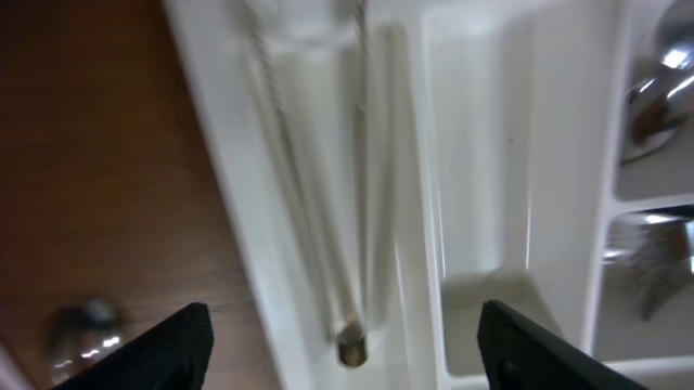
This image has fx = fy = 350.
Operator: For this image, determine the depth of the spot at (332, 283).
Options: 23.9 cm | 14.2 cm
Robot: 23.9 cm
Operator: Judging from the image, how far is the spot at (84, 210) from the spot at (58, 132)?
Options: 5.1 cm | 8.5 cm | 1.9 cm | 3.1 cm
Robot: 5.1 cm
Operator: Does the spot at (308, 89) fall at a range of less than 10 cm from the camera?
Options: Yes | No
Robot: No
